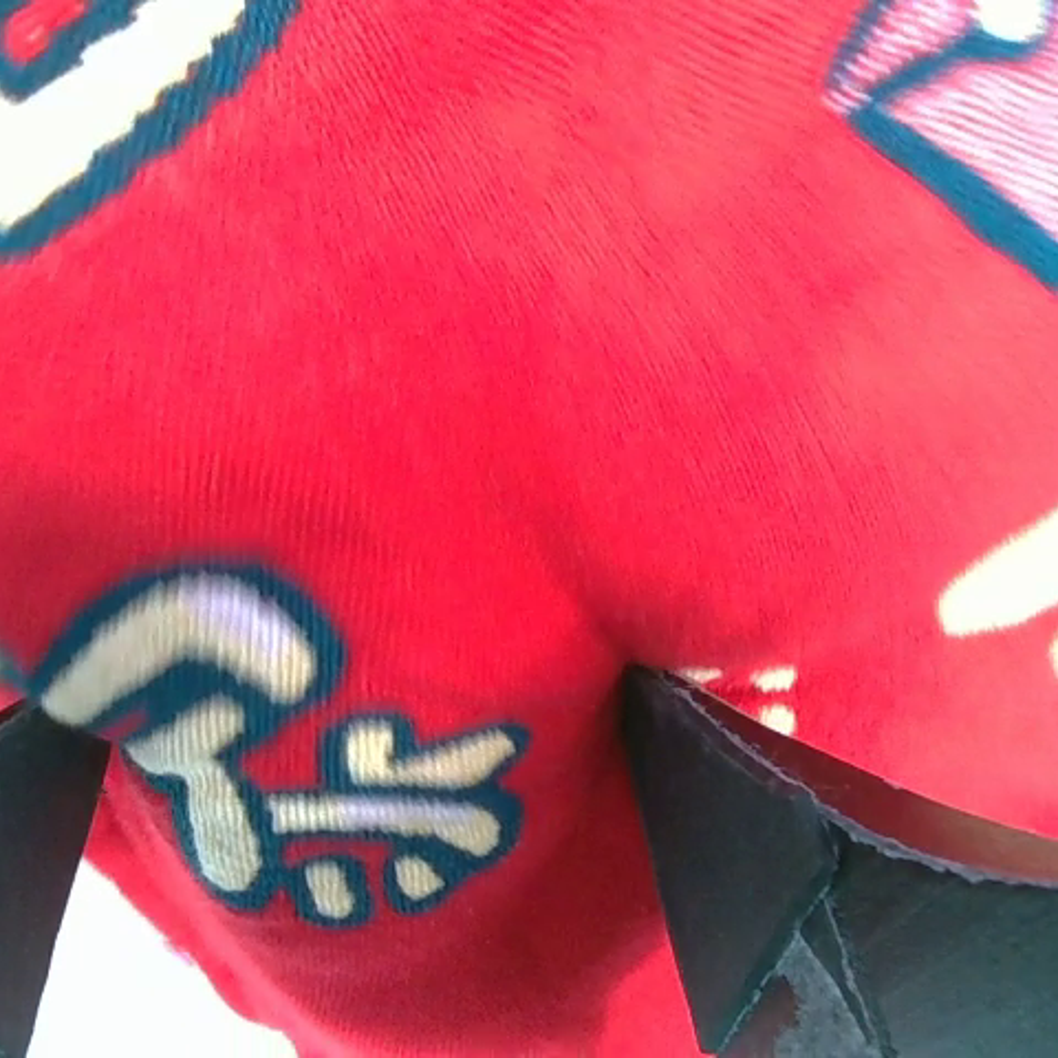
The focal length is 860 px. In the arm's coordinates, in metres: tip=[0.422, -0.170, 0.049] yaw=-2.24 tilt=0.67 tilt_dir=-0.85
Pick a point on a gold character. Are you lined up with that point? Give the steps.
Gold character: at (247, 726)
Where the gripper would land if lowered straight down: (368, 677)
Error right in the image ≈ -0.020 m
Error up in the image ≈ -0.002 m
Image right, in the arm's axes = (cos(yaw), sin(yaw)) = (cos(-2.24), sin(-2.24)) = (-0.620, -0.784)
Image up, in the arm's axes = (-sin(yaw), cos(yaw)) = (0.784, -0.620)
Move = error right * image right + error up * image up = -0.020 * (-0.620, -0.784) + (-0.002) * (0.784, -0.620) = (0.011, 0.017) m
Target = tip + move = (0.422, -0.170) + (0.011, 0.017) = (0.433, -0.153) m
Distance to move = sqrt(0.011^2 + 0.017^2) = 0.02025 m
Lined up (within 0.02 m)? 0.02025 >= 0.02, so no
